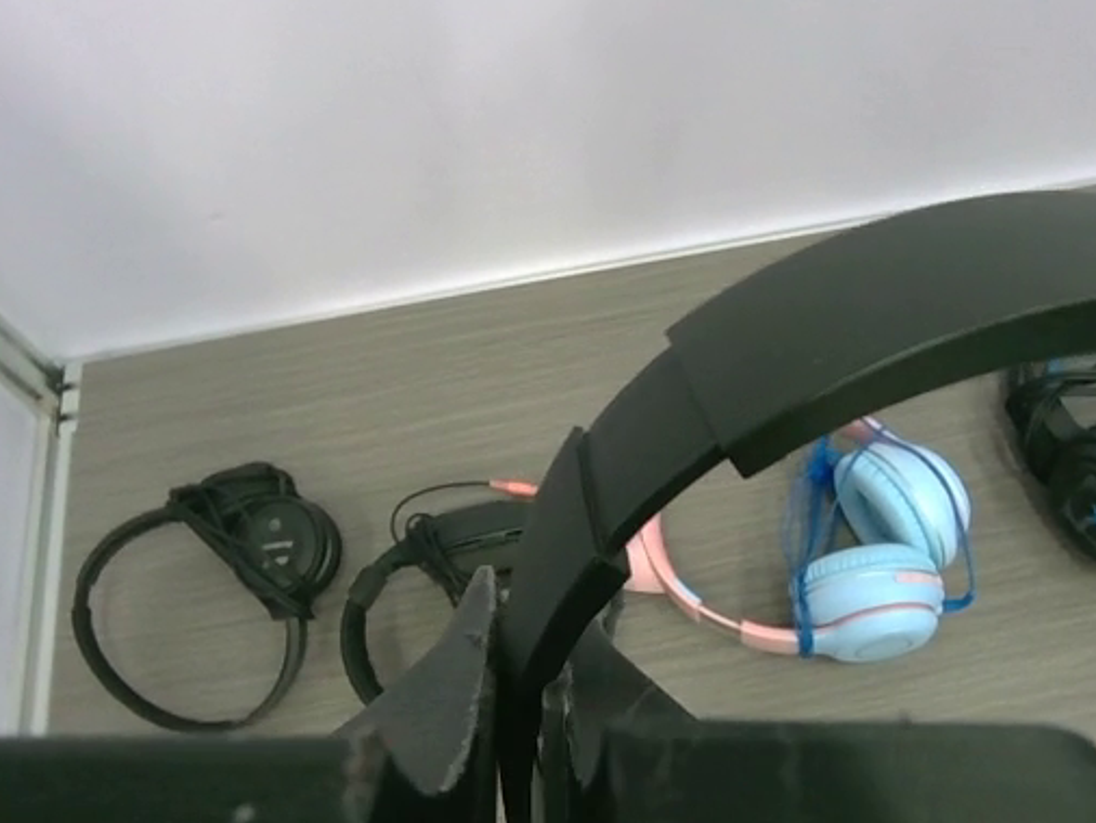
Reading the scene left to right like a line of text, which comes first, the headphones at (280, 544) or the earcup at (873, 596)?
Answer:
The headphones.
Is a right pan the correct fix for the earcup being off-centre?
Answer:
Yes.
If you resized a life-size image of the headphones to match the actual dimensions of the earcup, would you be enlarging it?
Answer:
No.
